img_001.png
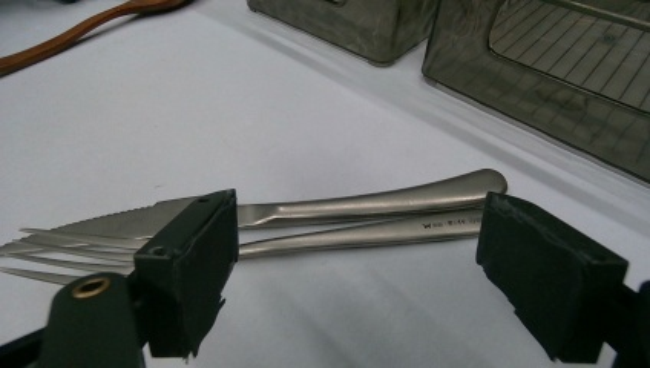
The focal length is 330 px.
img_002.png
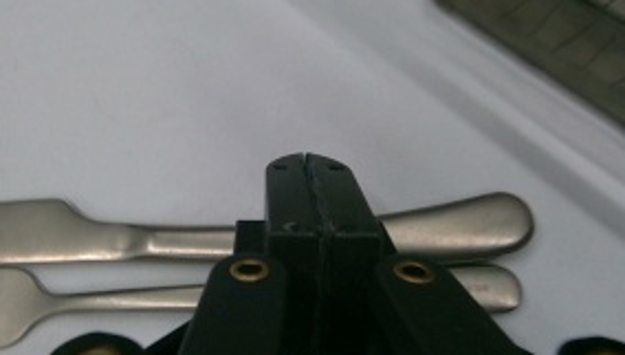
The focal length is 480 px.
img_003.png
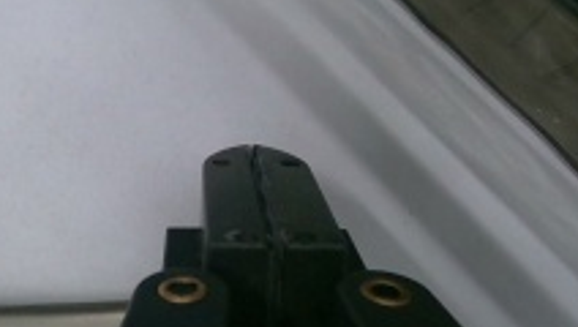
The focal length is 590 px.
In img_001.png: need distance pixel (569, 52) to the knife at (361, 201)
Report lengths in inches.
7.6 inches

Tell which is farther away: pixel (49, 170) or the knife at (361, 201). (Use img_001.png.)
pixel (49, 170)

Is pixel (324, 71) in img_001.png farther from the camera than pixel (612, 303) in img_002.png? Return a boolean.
true

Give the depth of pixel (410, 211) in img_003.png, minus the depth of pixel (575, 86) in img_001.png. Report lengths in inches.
-1.3 inches

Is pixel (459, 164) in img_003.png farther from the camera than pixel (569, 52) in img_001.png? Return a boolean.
false

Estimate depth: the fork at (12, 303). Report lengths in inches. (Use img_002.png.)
5.0 inches

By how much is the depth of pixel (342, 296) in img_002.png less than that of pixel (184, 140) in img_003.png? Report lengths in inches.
1.4 inches

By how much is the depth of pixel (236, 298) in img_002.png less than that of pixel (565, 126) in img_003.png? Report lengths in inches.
2.1 inches

